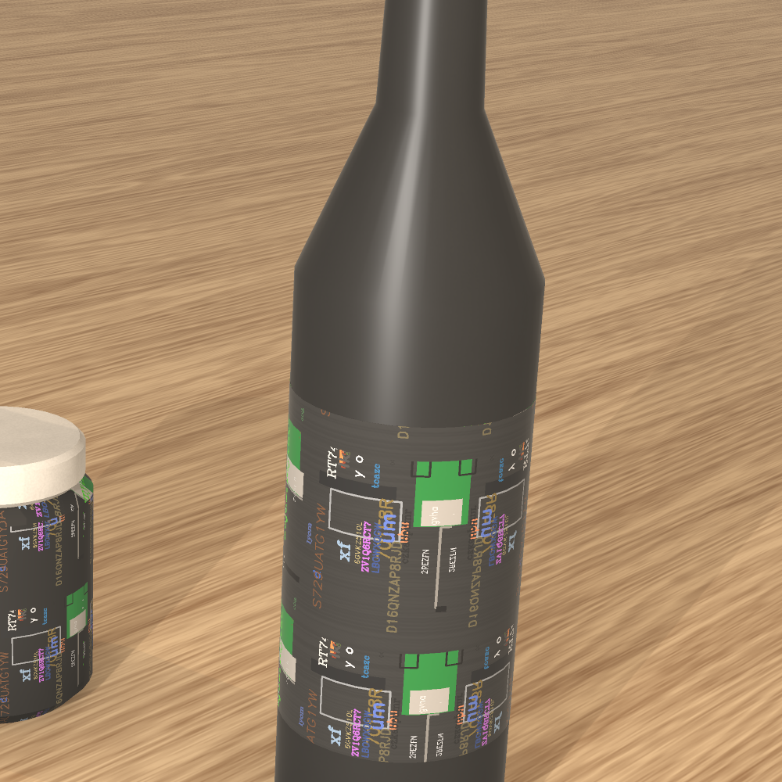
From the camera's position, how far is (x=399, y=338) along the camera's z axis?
55.5 cm

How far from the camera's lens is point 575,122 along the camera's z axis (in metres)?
1.828

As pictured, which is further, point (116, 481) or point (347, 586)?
point (116, 481)

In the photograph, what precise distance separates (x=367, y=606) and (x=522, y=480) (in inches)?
2.40

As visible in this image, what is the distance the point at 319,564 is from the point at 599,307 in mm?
674

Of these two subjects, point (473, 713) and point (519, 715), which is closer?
point (473, 713)

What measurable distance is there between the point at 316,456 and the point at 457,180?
9.3cm

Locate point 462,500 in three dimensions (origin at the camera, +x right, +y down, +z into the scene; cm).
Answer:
(2.1, 3.2, 57.5)

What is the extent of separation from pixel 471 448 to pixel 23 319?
2.059 feet

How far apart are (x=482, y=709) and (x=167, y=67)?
1476 mm

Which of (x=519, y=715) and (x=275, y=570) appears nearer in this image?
(x=519, y=715)

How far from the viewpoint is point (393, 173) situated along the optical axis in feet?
1.827

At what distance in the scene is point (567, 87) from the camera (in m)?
2.006

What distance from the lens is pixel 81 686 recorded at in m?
0.704

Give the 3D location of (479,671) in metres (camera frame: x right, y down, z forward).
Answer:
(0.027, 0.086, 0.599)

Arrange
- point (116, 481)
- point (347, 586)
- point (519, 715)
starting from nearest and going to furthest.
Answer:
point (347, 586) → point (519, 715) → point (116, 481)

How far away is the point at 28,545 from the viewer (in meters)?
0.665

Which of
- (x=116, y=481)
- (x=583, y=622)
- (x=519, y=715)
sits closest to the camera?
(x=519, y=715)

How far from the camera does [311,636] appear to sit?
0.598 meters

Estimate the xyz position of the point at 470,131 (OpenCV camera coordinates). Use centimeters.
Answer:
(2.3, -7.5, 56.0)

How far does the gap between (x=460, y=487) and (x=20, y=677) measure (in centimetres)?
19.8

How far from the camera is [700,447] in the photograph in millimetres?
1000

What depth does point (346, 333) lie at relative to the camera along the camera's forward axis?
1.841ft
